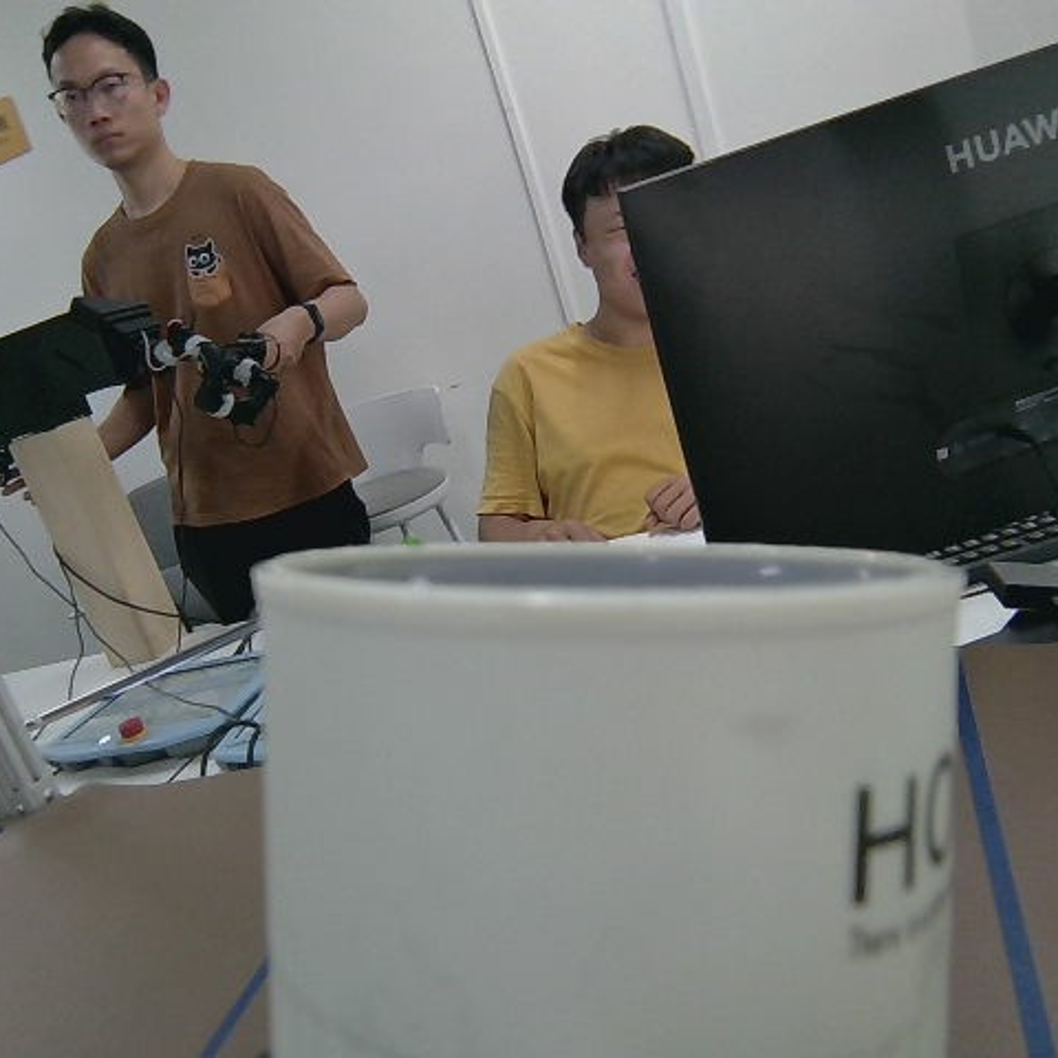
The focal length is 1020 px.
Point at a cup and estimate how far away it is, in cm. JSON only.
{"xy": [605, 803], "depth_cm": 10.7}
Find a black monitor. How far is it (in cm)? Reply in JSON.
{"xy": [876, 364], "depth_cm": 70.4}
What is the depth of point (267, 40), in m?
2.534
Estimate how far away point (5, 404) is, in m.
1.548
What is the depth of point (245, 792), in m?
0.824
